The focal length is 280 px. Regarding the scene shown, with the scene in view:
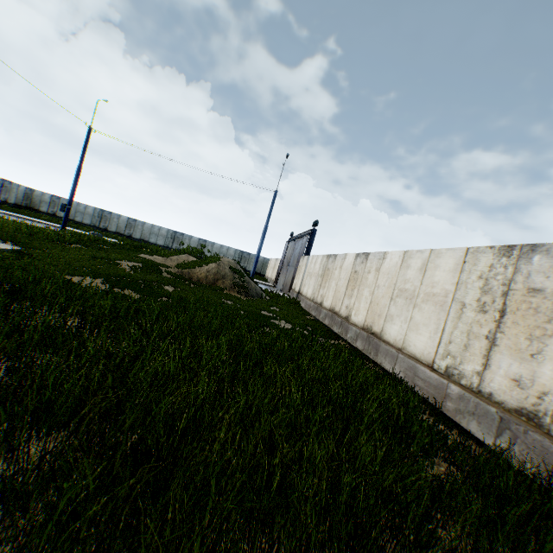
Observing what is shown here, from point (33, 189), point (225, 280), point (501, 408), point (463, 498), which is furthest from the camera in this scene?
point (33, 189)

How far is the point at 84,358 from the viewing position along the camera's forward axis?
317 centimetres

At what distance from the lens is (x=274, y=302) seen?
1619 cm

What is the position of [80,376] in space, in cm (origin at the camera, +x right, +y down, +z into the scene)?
(-214, 109, 303)

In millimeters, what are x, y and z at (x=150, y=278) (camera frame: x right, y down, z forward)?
(-4906, 84, 10789)

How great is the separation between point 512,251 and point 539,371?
224 cm

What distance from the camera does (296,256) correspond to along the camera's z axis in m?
25.9

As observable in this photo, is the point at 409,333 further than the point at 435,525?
Yes

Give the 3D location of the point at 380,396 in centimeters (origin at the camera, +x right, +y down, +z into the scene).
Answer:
(199, 229, 530)

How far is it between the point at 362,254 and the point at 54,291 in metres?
10.4

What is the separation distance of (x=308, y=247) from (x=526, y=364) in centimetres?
1915

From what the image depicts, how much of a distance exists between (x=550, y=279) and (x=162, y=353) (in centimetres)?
617

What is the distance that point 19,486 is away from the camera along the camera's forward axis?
181 centimetres

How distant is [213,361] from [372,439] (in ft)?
8.31

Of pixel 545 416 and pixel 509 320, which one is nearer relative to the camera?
pixel 545 416

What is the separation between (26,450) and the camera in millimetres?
2324

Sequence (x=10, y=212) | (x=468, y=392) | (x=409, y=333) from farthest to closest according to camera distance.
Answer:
(x=10, y=212), (x=409, y=333), (x=468, y=392)

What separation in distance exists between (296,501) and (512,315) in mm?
5115

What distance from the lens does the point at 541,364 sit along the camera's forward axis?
4.36m

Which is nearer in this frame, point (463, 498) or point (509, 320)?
point (463, 498)

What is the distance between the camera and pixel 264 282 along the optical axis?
35781 mm

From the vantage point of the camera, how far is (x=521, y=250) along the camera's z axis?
518 cm

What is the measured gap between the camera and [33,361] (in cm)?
321
